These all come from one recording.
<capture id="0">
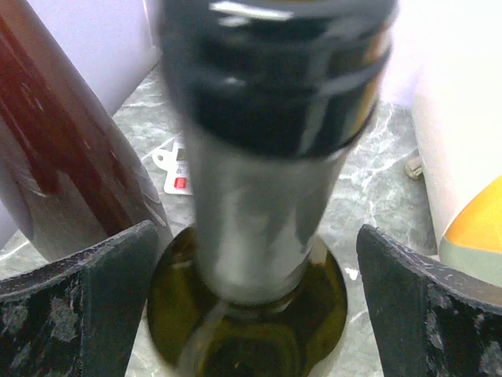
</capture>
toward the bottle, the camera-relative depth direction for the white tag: closer
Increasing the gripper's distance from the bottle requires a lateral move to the right.
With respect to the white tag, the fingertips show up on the right side of the frame.
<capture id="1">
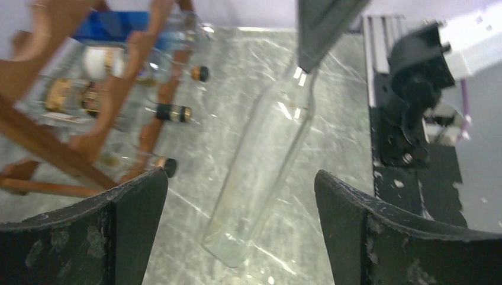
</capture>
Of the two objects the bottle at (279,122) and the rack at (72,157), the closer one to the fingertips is the bottle.
